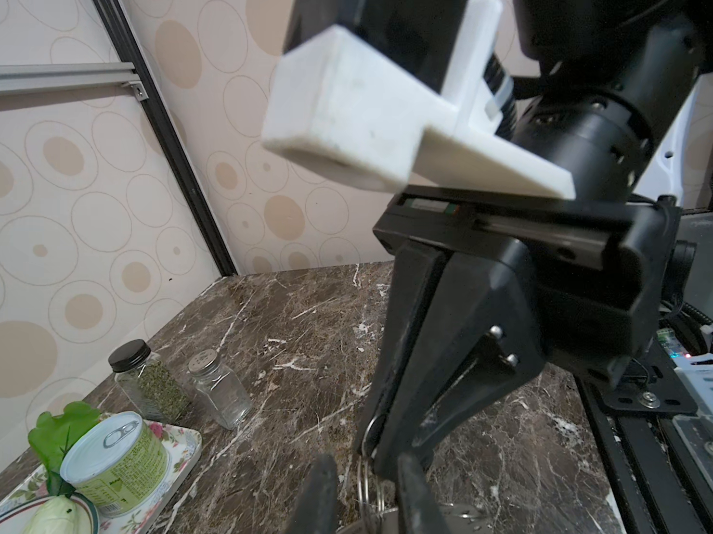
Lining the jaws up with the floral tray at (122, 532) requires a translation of 23 centimetres to the left and 25 centimetres down.
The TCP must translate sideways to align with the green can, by 24 centimetres to the left.
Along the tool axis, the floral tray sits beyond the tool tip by 12 centimetres.
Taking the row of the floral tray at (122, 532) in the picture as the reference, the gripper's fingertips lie above it.
